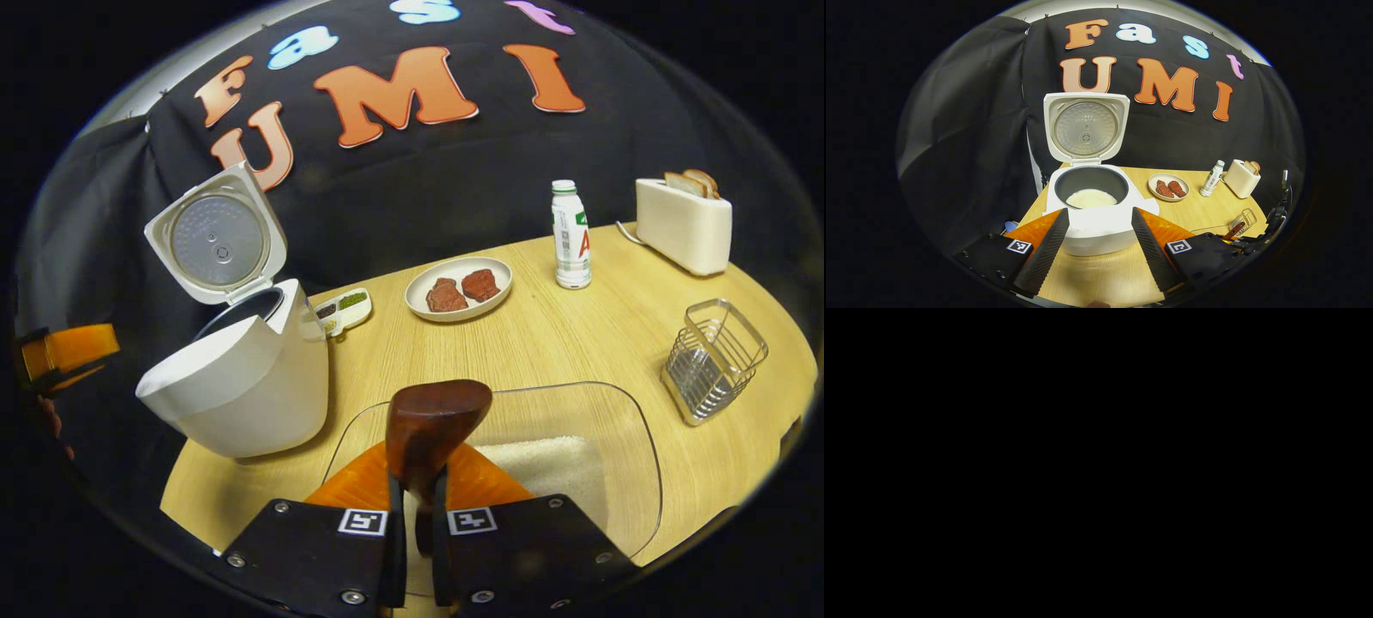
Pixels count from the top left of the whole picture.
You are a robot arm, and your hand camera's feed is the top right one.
**Question:** Has the white rice cooker at pixel (x=1099, y=227) got more than 0.079 m of space between it and the camera? (yes/no)
**Answer:** yes

**Question:** Under 0.3 m from the camera, the spot at pixel (x=1091, y=157)? (yes/no)
**Answer:** no

**Question:** Depth check: is the spot at pixel (x=1020, y=165) in front of the spot at pixel (x=1125, y=243) from the camera's point of view? (yes/no)
**Answer:** no

**Question:** what is distance of the spot at pixel (x=1097, y=250) to the camera
**Answer:** 0.235 m

